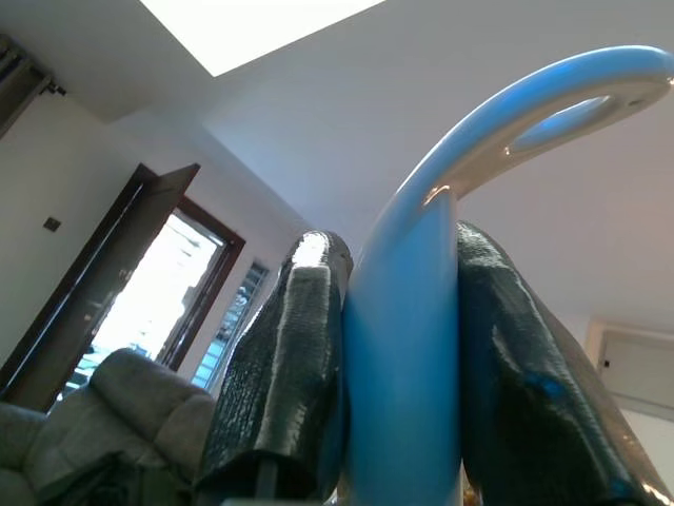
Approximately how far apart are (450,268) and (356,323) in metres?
0.018

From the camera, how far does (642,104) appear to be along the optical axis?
73 mm

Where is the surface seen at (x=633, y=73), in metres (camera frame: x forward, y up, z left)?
(0.063, 0.026, -0.044)

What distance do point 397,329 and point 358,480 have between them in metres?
0.025

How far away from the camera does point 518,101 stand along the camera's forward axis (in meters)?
0.065

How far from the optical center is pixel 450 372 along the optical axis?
0.066 metres

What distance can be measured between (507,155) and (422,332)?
0.034 m

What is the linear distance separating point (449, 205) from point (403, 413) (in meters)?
0.034

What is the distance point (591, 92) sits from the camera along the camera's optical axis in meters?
0.064

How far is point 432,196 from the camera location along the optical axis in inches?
2.75

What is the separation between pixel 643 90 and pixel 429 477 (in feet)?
0.228

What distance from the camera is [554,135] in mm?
78

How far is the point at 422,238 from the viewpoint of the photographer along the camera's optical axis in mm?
69

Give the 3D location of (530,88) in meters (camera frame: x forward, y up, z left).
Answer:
(0.065, 0.024, -0.030)

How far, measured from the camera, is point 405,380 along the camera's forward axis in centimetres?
6.6

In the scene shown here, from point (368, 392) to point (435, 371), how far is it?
0.011 meters

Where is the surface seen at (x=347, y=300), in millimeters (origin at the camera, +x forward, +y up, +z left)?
(73, -9, -2)

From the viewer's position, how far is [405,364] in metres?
0.067
